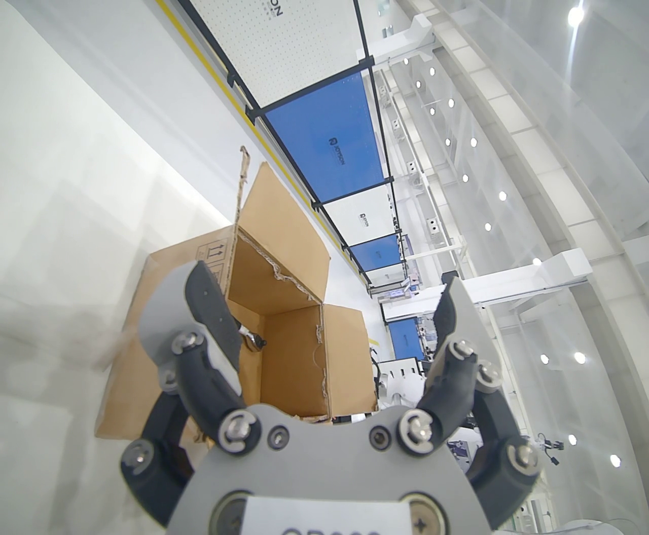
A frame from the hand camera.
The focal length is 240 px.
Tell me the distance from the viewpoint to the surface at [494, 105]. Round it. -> Approx. 16 feet.
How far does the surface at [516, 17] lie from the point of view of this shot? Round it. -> Approx. 13 feet.
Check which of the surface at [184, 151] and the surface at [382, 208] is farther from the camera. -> The surface at [382, 208].
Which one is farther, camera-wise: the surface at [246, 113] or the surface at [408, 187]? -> The surface at [408, 187].
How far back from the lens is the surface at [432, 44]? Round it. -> Approx. 18 feet.
